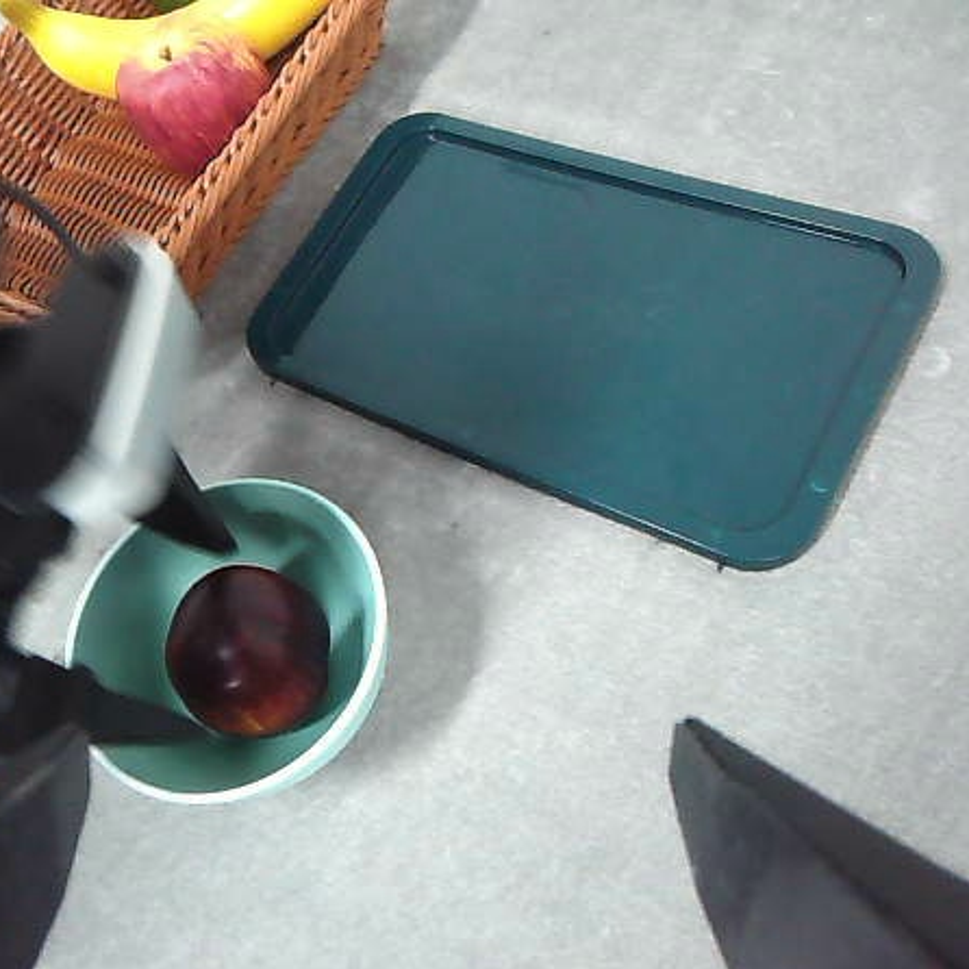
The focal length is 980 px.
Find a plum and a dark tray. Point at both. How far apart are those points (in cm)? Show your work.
Plum: pixel (248, 631), depth ≈ 34.2 cm
Dark tray: pixel (670, 348), depth ≈ 40.6 cm
Gap across the image ≈ 19.9 cm
Depth gap = 40.6 - 34.2 = 6.4 cm
Total distance = sqrt(gap across the image^2 + depth gap^2) = sqrt(19.9^2 + 6.4^2) = 20.9 cm
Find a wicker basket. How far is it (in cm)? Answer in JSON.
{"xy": [46, 135], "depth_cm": 55.8}
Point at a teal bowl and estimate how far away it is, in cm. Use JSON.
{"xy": [287, 531], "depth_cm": 38.4}
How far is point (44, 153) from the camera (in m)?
0.56
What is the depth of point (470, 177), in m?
0.48
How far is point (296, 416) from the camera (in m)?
0.45
